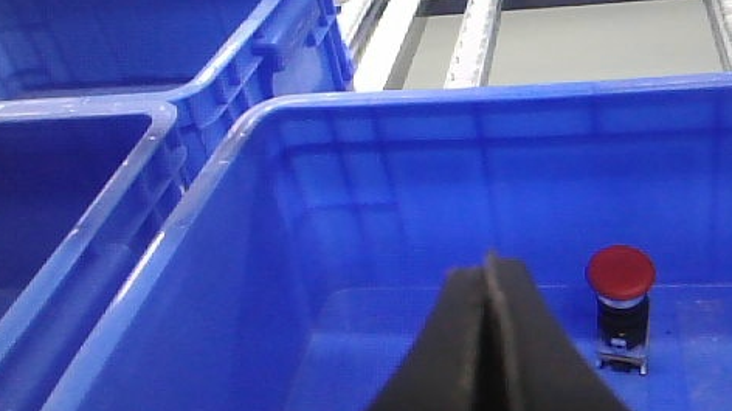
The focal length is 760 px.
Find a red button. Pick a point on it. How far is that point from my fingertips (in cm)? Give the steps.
Where the fingertips would meet: at (490, 322), depth ≈ 11.7 cm
Red button: at (619, 270), depth ≈ 43.7 cm
Forward = object depth - fingertip depth = 43.7 - 11.7 = 32.0 cm
Right of the fingertips ≈ 8.2 cm
Down from the fingertips ≈ 5.8 cm
Straight-line distance = sqrt(forward^2 + right^2 + down^2) = sqrt(32.0^2 + 8.2^2 + 5.8^2) = 33.5 cm
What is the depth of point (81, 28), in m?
0.853
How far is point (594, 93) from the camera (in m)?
0.442
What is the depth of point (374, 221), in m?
0.516
